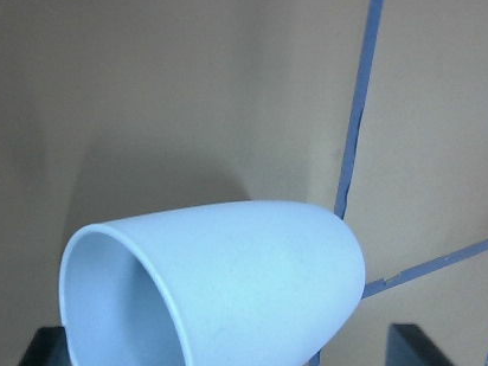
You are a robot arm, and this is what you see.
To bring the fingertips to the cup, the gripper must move 1 cm to the left, 1 cm up and 0 cm back.
